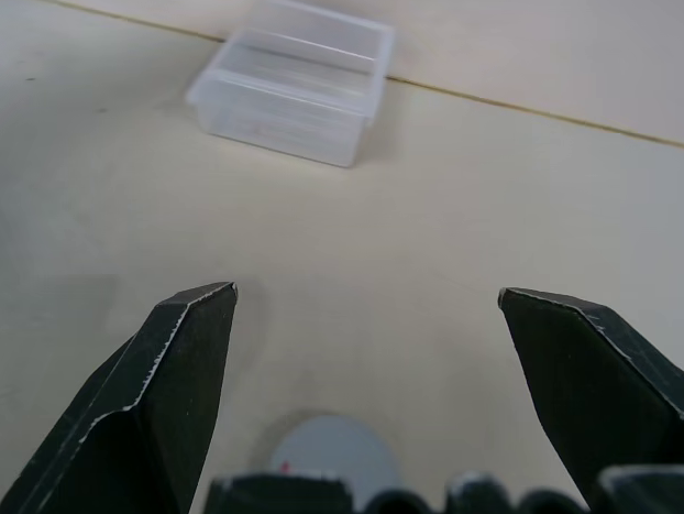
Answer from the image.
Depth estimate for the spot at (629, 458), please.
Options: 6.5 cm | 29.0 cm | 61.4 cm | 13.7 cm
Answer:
6.5 cm
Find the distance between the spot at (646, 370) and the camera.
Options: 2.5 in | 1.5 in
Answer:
2.5 in
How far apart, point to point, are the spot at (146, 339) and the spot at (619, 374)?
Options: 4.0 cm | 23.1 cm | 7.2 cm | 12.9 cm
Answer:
7.2 cm
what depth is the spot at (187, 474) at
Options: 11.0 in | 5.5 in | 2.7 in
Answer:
2.7 in
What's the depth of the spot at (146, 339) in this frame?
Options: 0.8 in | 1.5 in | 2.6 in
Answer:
2.6 in
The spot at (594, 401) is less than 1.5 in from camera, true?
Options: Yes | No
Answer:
No
